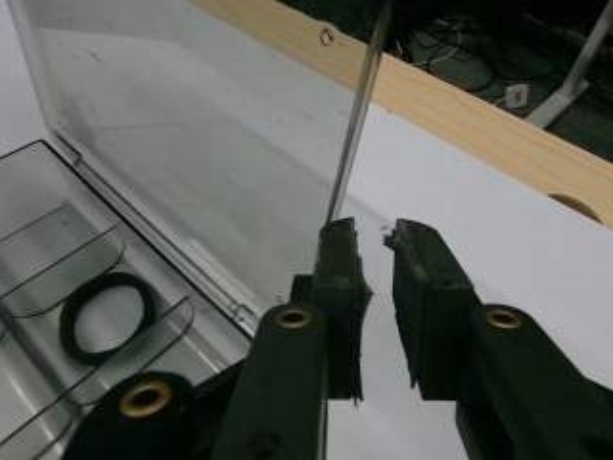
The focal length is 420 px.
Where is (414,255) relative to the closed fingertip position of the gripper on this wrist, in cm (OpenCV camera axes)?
(0.5, -0.1, -2.5)

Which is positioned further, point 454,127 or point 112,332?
point 454,127

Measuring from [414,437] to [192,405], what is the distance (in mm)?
147

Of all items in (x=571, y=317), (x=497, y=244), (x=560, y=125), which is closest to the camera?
(x=571, y=317)

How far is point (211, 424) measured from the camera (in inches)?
2.51

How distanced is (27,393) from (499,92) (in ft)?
5.07

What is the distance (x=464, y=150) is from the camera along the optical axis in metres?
0.32

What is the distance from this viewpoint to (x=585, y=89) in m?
1.42

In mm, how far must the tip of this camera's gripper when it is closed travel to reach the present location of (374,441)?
107

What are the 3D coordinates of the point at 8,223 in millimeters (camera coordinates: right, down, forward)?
(-163, -4, 241)

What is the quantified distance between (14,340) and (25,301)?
20mm

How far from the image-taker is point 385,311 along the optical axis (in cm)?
21.2

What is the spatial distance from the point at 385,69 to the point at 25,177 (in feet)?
0.98

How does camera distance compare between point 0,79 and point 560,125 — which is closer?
point 0,79

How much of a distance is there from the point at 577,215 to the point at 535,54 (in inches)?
64.44

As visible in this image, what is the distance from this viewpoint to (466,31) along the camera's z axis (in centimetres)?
165.0

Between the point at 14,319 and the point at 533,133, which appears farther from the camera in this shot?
the point at 533,133

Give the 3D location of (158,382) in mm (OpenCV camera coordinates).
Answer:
(-21, 21, 60)

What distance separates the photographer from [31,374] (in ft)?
0.64

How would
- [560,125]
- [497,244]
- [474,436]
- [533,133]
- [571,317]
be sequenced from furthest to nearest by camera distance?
[560,125], [533,133], [497,244], [571,317], [474,436]

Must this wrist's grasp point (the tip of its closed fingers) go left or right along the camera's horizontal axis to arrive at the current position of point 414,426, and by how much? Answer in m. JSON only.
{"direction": "right", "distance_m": 0.030}

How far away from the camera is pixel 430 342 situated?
0.248 ft

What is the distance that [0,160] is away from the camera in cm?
21.7

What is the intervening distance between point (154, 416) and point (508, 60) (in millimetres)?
1800

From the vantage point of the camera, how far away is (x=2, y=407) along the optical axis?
0.19m

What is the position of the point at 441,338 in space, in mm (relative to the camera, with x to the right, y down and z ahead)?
(25, 20, 75)

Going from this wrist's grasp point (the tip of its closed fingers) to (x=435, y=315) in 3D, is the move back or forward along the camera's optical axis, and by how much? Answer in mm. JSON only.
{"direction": "back", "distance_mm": 37}
